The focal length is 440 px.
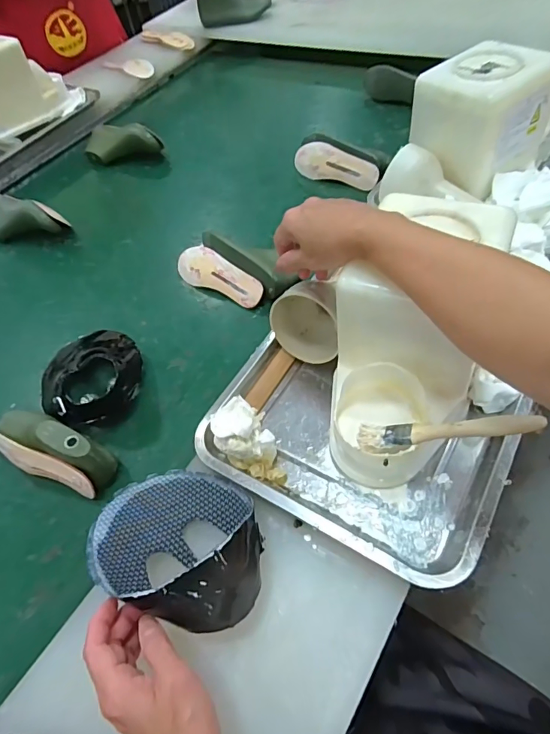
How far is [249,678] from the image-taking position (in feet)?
1.17

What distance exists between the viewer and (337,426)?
16.74 inches

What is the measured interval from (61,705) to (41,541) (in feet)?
0.60

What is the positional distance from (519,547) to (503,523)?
0.06m

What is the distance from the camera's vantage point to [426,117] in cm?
60.5

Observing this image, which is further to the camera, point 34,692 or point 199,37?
point 199,37

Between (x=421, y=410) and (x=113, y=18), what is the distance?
144.8cm

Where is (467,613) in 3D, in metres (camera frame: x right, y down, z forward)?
(0.444, 0.566, 1.011)

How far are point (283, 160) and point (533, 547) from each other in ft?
3.55

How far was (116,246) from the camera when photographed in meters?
0.81

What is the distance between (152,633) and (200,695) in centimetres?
5.8

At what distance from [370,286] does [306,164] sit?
0.55 metres

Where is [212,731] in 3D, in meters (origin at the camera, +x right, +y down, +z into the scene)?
(-0.042, 0.242, 0.292)

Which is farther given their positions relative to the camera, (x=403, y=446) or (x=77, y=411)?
(x=77, y=411)

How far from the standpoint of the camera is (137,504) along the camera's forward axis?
1.456 feet

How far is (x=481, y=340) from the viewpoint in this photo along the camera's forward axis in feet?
0.99

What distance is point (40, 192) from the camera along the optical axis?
94.2cm

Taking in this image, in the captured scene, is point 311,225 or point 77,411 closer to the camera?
point 311,225

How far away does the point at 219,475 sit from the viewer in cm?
44.7

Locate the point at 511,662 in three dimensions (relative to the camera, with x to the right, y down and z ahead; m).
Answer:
(0.513, 0.642, 0.954)

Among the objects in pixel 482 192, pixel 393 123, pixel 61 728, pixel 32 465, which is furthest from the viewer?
pixel 393 123

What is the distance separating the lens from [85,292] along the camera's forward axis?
0.74 m

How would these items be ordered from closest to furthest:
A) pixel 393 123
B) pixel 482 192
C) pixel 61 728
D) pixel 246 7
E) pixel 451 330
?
pixel 451 330, pixel 61 728, pixel 482 192, pixel 393 123, pixel 246 7
